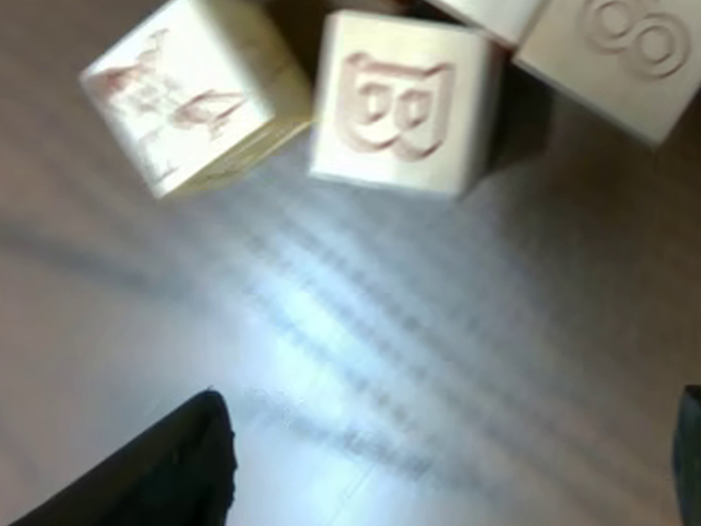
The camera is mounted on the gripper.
how far do I still have to push forward to be even with the block near (648,7)
Report lengths in cm. Round it. 5
Would a move to the left bring the gripper in line with the block near (648,7)? No
In its own camera frame, must the tool tip rise or drop to point straight at the block near (648,7)? up
